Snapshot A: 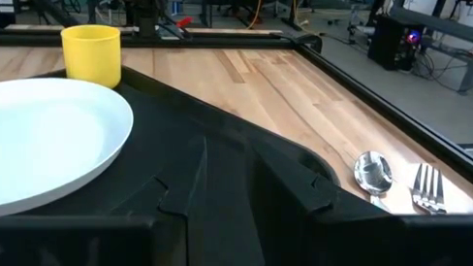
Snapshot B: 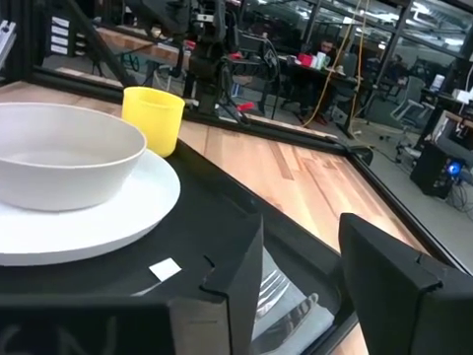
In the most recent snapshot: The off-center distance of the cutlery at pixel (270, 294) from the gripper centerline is 1.8 cm to the left.
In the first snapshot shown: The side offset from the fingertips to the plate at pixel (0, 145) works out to 24.4 cm to the left.
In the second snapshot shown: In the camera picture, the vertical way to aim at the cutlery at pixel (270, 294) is down.
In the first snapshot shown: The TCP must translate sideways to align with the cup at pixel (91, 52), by 17.5 cm to the left.
